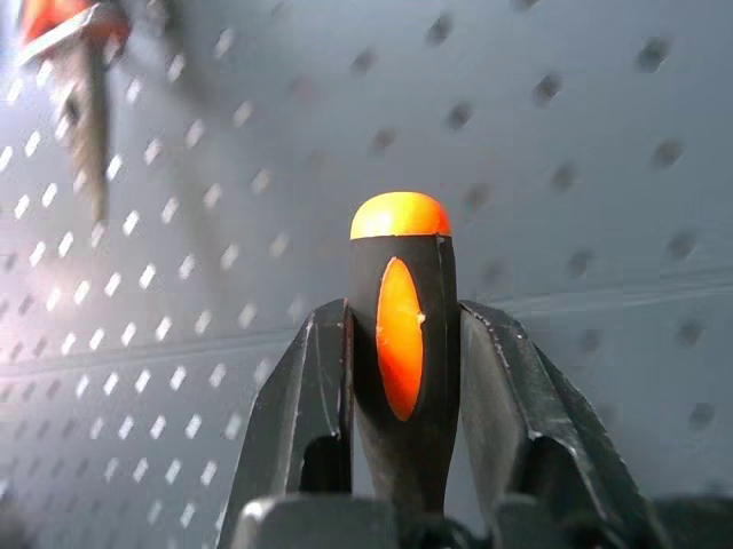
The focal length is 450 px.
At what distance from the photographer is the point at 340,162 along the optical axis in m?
0.162

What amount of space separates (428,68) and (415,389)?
10.4 cm

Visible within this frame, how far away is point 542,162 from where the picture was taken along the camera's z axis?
0.450 feet

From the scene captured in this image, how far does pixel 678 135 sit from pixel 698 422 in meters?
0.087

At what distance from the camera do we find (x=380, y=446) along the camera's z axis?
9.5 centimetres

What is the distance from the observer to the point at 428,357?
3.55 inches

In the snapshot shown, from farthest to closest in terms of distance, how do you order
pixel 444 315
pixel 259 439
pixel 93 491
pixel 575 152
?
pixel 93 491 > pixel 575 152 > pixel 444 315 > pixel 259 439

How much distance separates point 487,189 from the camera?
0.145 m

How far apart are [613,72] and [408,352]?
101 millimetres

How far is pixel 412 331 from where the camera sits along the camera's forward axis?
9.0cm

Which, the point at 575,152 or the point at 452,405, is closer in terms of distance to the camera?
the point at 452,405

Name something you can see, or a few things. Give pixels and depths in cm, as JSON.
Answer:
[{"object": "screwdriver", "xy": [400, 332], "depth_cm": 9.0}]

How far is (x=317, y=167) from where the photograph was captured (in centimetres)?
16.6

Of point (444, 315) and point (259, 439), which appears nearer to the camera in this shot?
point (259, 439)

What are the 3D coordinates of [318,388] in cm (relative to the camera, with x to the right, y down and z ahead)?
(-0.7, 1.8, 7.1)

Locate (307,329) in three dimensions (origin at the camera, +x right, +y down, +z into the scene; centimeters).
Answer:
(-1.1, 1.0, 8.3)

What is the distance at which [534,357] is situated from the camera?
0.076 metres

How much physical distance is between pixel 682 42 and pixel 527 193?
0.055 meters
